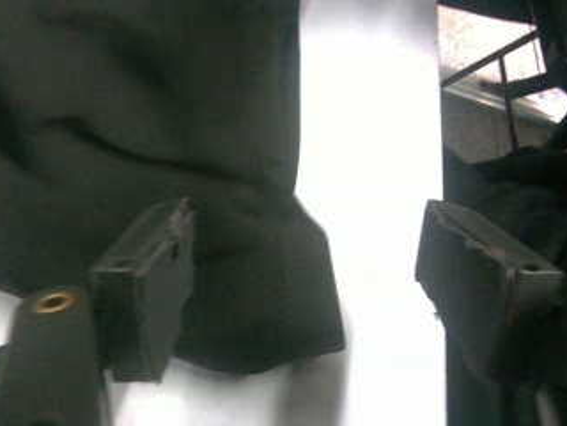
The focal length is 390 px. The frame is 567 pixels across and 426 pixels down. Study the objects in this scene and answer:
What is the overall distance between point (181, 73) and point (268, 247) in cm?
8.6

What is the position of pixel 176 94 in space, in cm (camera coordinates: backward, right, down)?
(-15.7, -4.4, -4.9)

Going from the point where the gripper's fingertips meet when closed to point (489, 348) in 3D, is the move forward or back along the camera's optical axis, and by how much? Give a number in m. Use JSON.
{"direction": "back", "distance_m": 0.041}

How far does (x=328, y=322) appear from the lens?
12.6 cm

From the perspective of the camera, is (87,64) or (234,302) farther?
(87,64)

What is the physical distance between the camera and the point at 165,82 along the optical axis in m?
0.16

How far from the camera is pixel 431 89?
0.20 m

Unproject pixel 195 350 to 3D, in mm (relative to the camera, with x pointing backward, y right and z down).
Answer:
(-114, -26, 41)

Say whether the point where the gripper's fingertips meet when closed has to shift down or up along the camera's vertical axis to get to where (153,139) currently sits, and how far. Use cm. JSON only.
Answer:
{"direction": "up", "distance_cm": 3.6}

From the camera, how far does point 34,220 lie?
0.403ft

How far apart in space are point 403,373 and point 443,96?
1106 mm

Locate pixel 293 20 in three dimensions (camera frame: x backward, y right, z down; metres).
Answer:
(-0.197, 0.005, -0.099)

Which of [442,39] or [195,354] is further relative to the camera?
[442,39]

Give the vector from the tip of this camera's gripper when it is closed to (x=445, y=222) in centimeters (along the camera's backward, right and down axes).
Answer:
(2.4, 3.2, -0.5)

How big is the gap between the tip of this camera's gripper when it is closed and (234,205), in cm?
3.6

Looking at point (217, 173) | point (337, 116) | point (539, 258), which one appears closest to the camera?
point (539, 258)

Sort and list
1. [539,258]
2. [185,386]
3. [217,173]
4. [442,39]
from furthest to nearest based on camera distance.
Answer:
[442,39], [217,173], [185,386], [539,258]

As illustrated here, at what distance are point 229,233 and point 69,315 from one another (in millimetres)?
67

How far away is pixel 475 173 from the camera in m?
0.25

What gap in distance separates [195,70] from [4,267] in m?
0.10

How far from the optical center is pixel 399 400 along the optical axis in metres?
0.12

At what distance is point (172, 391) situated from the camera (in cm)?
11.2

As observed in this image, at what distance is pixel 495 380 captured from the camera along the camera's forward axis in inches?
2.89

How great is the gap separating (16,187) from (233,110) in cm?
8.3

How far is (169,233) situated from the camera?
82 millimetres

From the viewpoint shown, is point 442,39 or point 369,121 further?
point 442,39

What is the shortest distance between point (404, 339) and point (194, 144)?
0.10 metres
